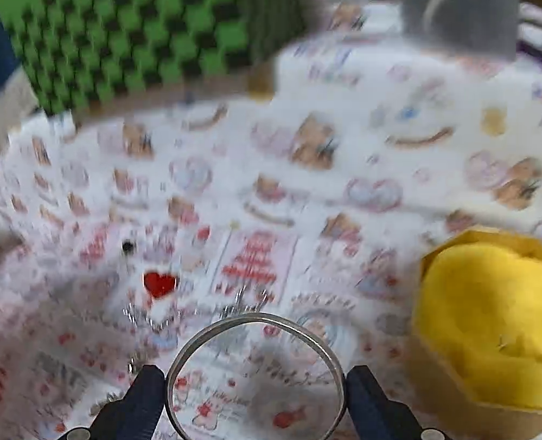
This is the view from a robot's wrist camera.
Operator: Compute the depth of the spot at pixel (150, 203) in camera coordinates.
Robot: 28.3 centimeters.
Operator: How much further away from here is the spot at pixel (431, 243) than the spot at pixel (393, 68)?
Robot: 6.2 centimeters.
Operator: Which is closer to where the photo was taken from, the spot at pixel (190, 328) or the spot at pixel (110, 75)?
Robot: The spot at pixel (110, 75).
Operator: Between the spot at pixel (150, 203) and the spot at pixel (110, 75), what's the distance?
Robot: 13.2 centimeters.
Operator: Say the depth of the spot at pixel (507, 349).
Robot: 14.3 centimeters.
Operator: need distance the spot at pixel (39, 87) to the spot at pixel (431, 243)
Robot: 30.8 centimeters.
